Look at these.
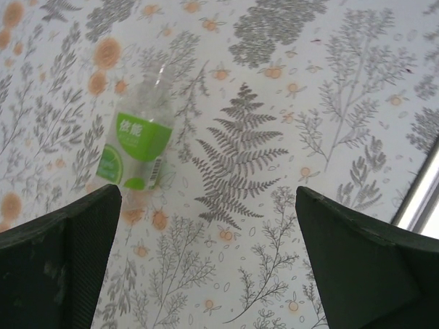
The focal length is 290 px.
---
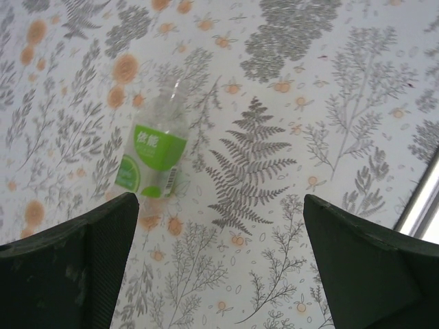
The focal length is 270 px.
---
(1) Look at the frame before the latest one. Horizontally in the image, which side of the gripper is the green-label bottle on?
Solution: Left
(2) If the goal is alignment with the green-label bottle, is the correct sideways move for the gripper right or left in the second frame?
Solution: Left
